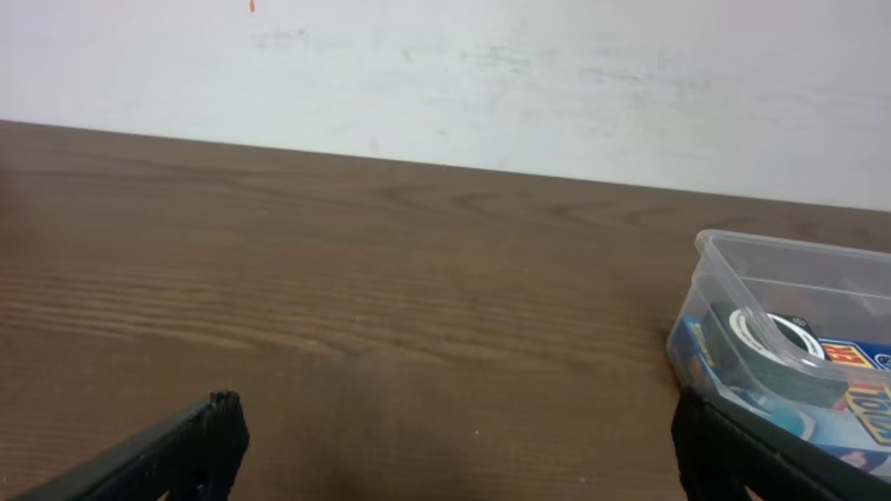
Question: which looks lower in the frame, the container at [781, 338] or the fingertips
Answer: the fingertips

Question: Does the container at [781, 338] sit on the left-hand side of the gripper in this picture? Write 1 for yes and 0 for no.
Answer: 0

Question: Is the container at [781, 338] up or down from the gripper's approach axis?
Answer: down

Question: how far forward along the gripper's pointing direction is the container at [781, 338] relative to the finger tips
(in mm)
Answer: 124 mm

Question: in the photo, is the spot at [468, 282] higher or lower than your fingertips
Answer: higher

